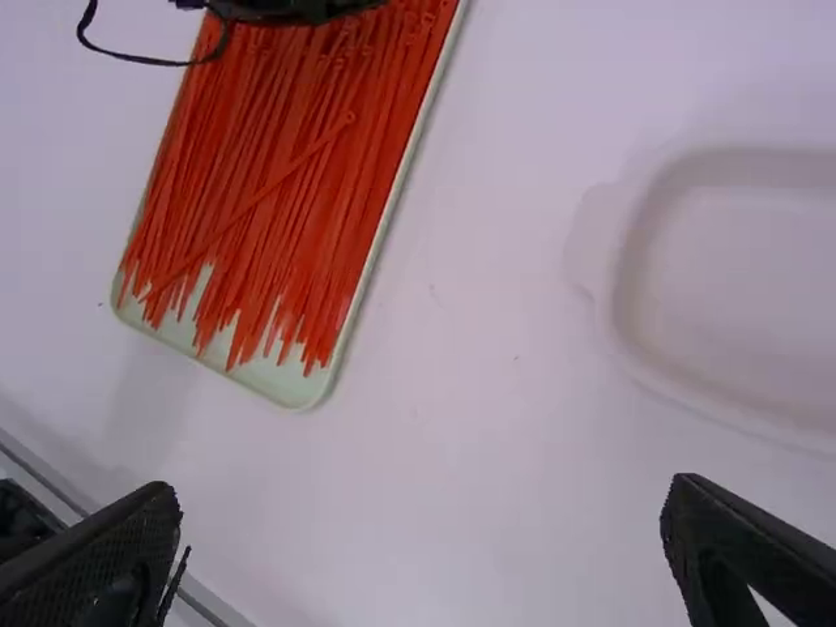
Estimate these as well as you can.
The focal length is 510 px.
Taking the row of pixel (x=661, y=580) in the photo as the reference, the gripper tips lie above it.
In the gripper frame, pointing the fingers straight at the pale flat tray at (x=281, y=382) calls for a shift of 0.110 meters to the left and 0.147 meters down.
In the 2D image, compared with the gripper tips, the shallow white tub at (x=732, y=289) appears higher.
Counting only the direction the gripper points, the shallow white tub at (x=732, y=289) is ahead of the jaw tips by 0.195 meters.
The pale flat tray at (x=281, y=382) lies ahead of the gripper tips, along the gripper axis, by 0.269 meters.
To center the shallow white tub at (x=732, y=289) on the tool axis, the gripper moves 0.174 meters to the right and 0.037 meters down.
